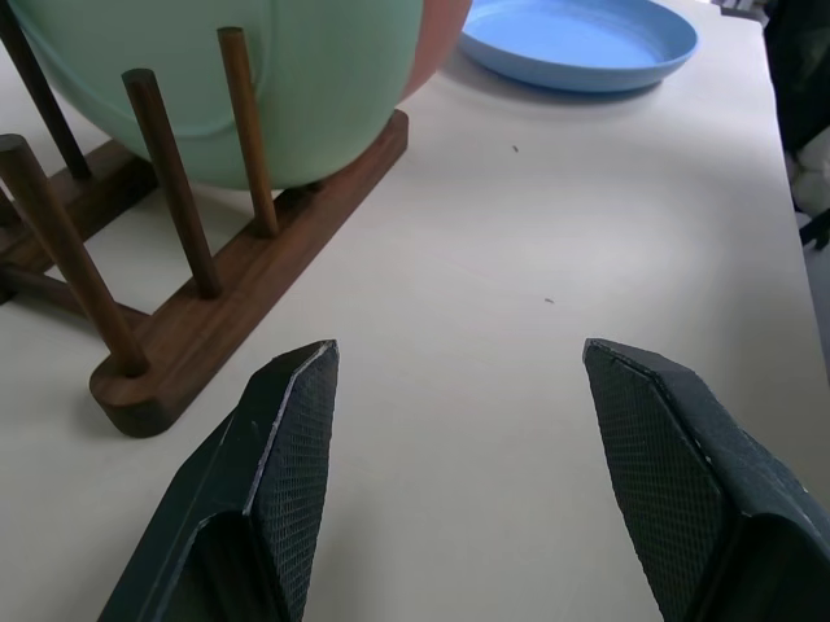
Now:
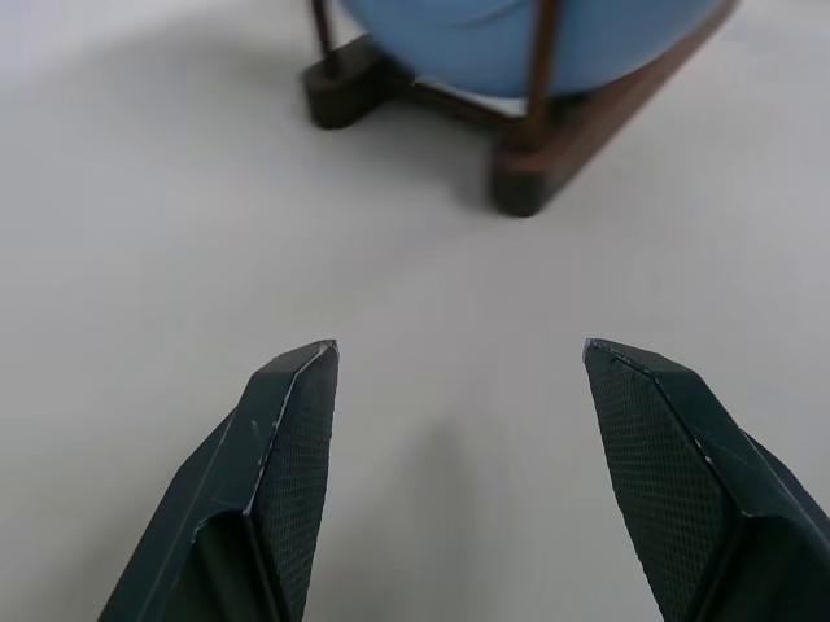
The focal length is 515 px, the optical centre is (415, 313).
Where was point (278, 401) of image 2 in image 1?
on the gripper
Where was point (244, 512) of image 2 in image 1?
on the gripper
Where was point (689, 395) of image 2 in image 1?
on the gripper
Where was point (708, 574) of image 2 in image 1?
on the gripper
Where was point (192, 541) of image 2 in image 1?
on the gripper
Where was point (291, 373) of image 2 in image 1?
on the gripper
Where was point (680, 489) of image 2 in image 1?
on the gripper
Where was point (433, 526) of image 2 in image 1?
out of view
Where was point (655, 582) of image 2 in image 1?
on the gripper
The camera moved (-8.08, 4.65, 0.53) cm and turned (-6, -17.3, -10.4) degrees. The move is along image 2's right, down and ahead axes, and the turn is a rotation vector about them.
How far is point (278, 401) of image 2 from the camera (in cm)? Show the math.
Match in image 1: it moves with the camera, so can't triangulate
Depth by eye ≈ 7.2 cm
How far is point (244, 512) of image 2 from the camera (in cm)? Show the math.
Match in image 1: it moves with the camera, so can't triangulate
Depth by eye ≈ 5.8 cm
